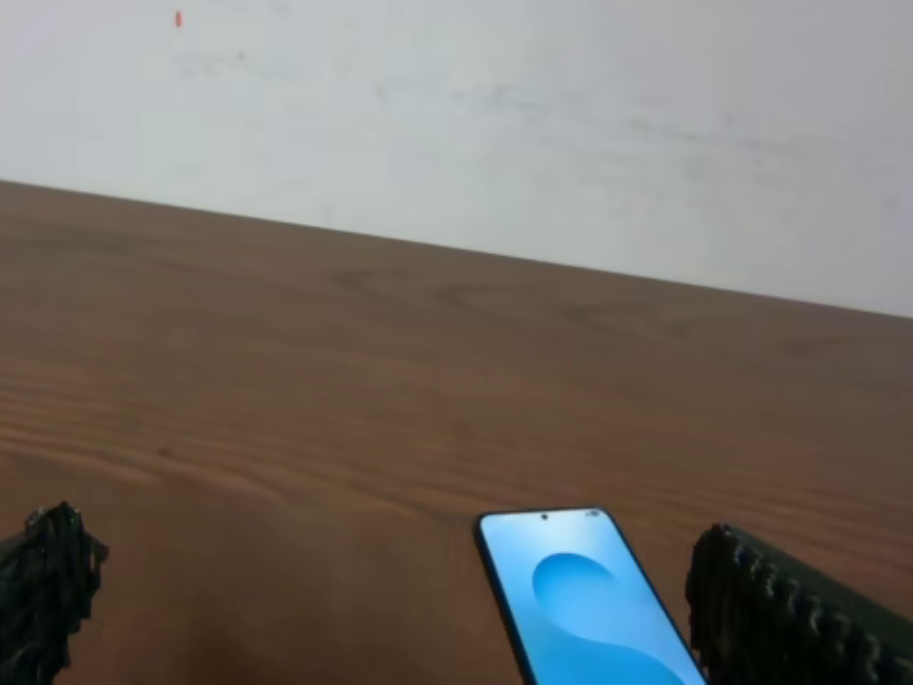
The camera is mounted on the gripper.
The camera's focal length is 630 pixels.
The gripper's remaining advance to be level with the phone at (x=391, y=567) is 14.5 cm.
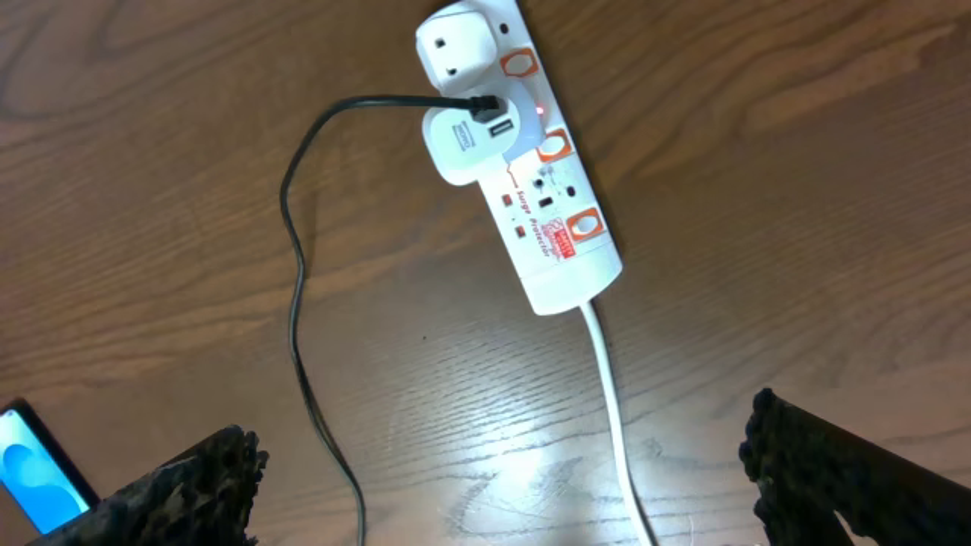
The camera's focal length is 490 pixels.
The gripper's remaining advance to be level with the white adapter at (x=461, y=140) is 21.6 cm.
